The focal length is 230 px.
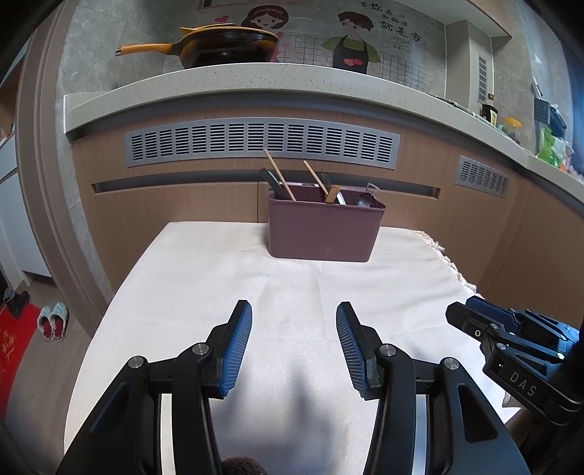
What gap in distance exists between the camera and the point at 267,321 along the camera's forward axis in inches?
10.48

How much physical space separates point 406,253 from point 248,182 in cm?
35.5

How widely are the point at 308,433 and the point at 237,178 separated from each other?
0.442 metres

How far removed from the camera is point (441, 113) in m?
0.341

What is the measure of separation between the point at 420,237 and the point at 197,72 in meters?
0.589

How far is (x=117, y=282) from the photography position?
1.803ft

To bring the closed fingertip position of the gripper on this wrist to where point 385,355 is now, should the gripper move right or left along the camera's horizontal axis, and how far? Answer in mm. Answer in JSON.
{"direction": "right", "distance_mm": 36}

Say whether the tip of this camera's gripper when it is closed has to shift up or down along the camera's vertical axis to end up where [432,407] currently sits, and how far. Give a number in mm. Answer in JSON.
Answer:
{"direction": "down", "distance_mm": 25}

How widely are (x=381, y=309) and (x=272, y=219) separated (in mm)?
209

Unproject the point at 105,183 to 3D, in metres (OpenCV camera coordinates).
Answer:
(-0.469, -0.157, 0.399)

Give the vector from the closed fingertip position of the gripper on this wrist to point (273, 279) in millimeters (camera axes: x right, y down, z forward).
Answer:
(-29, 13, 201)

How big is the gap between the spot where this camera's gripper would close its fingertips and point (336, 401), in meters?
0.136

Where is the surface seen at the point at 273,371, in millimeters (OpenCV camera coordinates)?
(-21, 130, 209)

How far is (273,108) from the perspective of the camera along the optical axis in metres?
0.361

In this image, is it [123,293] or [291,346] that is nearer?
[291,346]

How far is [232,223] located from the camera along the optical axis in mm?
473

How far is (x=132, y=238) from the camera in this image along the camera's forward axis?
1.561 feet

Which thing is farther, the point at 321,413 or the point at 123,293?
the point at 123,293

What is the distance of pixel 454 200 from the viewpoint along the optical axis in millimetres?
482

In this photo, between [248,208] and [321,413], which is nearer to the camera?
[321,413]

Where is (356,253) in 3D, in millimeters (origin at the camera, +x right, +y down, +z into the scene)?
(108, 12, 375)

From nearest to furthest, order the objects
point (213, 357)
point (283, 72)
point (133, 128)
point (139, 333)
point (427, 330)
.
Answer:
point (213, 357) < point (139, 333) < point (427, 330) < point (283, 72) < point (133, 128)

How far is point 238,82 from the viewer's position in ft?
1.008

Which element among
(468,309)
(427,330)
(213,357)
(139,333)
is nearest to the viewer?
(213,357)

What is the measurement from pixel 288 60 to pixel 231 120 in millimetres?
651

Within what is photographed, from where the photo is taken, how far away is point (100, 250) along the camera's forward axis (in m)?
0.484

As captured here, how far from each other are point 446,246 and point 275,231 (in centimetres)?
53.0
